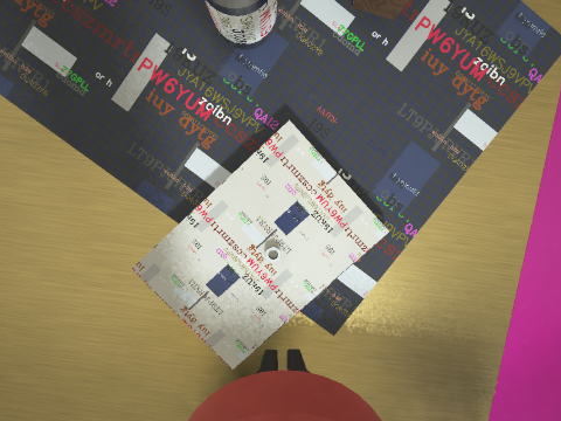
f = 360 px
The image puts pixel <369, 55> at a depth of 0.318 m.
From the viewpoint of this photo, the nut at <272, 259> is 0.317 m away.
The distance from pixel <178, 292> to the nut at <272, 259> is 0.093 m.
Measured from the camera, pixel <279, 207> is 0.317 m away.
